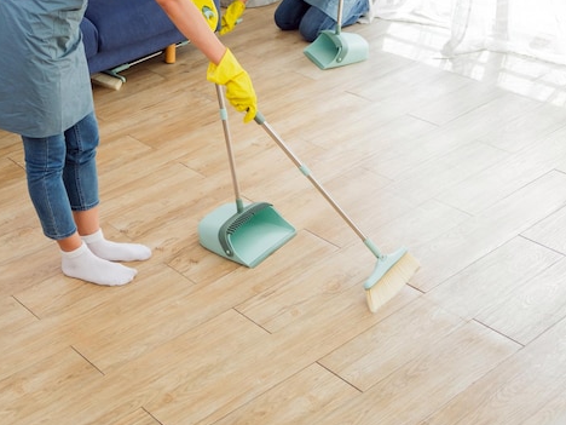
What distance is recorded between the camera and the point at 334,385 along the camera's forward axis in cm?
205

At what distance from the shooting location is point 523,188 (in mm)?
2769

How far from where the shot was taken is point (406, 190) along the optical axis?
2807 mm

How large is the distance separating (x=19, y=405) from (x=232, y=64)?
92 centimetres

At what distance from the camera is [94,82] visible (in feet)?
12.3

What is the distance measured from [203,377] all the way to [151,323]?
263 millimetres

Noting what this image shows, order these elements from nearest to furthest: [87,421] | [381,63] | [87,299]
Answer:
[87,421], [87,299], [381,63]

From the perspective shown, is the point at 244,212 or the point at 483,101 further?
the point at 483,101

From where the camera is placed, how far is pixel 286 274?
2.46 meters

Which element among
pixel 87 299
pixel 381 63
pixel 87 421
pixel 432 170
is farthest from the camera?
pixel 381 63

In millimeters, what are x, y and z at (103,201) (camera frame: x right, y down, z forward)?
(-572, -35, 2880)

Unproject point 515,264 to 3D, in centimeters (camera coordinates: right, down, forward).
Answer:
(62, 14, 242)

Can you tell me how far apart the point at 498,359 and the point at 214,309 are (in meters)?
0.72

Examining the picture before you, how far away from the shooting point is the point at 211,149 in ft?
10.3

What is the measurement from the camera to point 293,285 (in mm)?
2410

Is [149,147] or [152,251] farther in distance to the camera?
[149,147]

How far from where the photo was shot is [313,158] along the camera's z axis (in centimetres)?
303

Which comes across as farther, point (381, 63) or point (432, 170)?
point (381, 63)

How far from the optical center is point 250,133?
3210mm

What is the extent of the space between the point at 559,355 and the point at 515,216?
630mm

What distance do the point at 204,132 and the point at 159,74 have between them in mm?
653

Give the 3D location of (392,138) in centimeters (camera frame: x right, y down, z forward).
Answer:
(38, -25, 313)

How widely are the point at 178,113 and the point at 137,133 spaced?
8.3 inches
